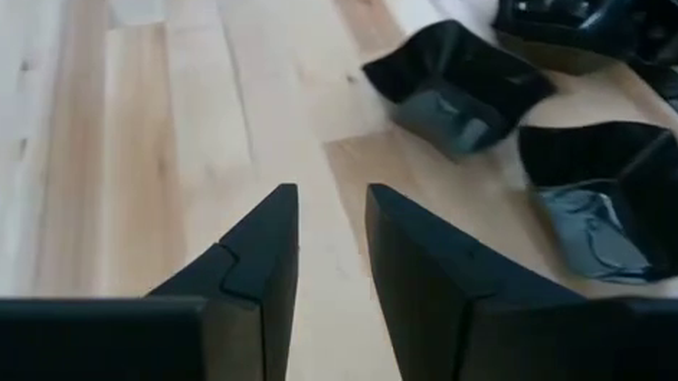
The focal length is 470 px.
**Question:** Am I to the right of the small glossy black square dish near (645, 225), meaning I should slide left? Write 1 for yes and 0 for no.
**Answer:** 0

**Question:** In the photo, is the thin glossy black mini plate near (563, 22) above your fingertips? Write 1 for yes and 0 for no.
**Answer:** 1.

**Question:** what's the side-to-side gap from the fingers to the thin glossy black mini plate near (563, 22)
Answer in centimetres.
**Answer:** The horizontal offset in the image from the tool tip to the thin glossy black mini plate near (563, 22) is 19.6 centimetres to the right.

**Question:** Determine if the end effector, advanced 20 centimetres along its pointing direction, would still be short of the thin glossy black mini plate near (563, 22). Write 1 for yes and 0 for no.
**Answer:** 1

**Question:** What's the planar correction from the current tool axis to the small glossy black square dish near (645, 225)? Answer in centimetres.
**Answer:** To center the small glossy black square dish near (645, 225) on the tool axis, the gripper moves 17.7 centimetres to the right and 7.7 centimetres down.

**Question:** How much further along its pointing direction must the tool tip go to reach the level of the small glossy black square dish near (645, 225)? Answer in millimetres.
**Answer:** The approach depth from the fingertips to the small glossy black square dish near (645, 225) is about 117 millimetres.

